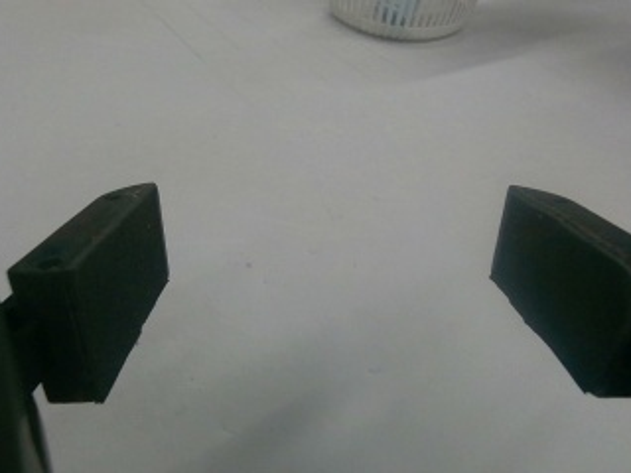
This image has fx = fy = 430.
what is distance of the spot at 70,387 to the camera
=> 7.2 centimeters
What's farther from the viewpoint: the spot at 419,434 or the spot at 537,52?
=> the spot at 537,52
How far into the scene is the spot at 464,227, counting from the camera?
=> 20.3 centimeters
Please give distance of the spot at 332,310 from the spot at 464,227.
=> 8.2 centimeters
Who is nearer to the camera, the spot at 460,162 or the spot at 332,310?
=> the spot at 332,310
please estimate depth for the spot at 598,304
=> 7.3 centimeters
